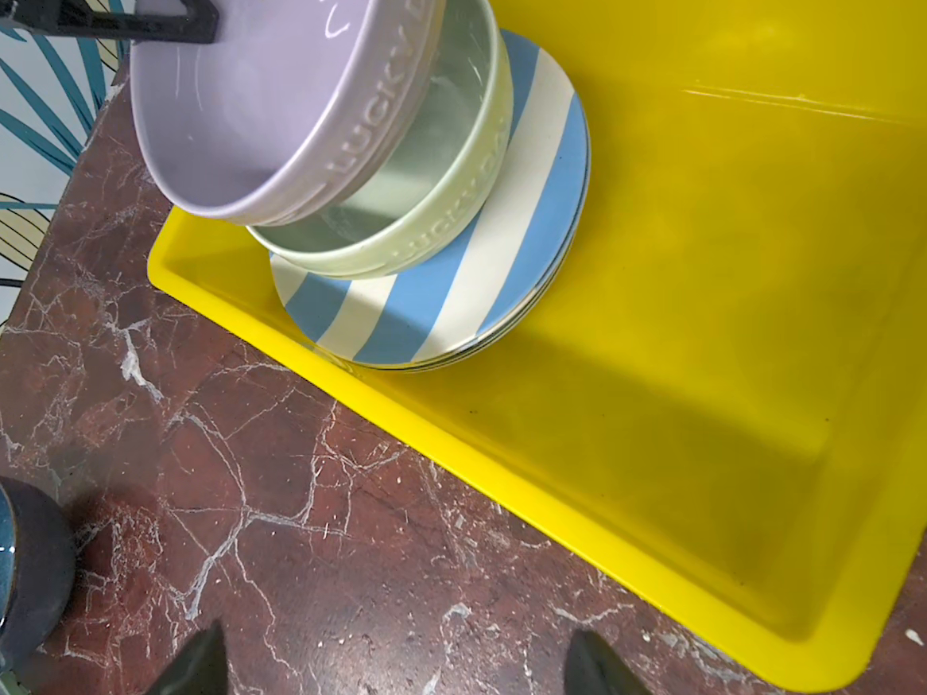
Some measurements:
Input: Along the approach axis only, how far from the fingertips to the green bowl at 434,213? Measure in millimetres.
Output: Something like 173 millimetres.
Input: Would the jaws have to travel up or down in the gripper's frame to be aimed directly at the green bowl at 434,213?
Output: Go up.
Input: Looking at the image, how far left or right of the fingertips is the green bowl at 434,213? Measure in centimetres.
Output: Should be 2.3 centimetres to the right.
